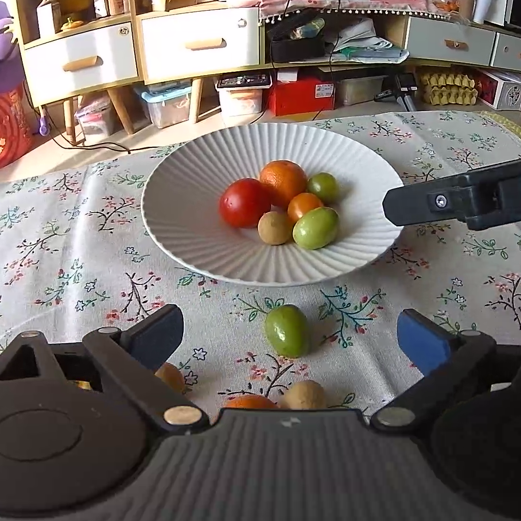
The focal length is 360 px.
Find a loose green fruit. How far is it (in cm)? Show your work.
Pixel: (286, 331)
Endpoints: (279, 306), (296, 358)
Apparent size = sqrt((296 - 279)**2 + (358 - 306)**2) = 55 px
Real size ~ 3.3 cm
Depth = focal length * real size / apparent size = 360 * 3.3 / 55 = 21.6 cm
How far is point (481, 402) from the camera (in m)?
0.058
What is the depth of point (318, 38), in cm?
104.4
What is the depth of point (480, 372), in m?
0.077
